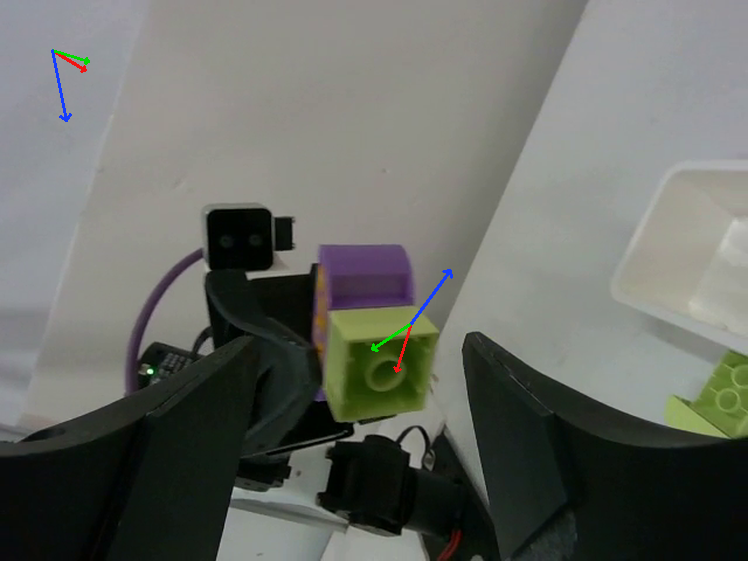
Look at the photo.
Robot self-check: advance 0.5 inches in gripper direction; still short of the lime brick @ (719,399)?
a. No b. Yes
b
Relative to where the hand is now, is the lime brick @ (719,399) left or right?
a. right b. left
a
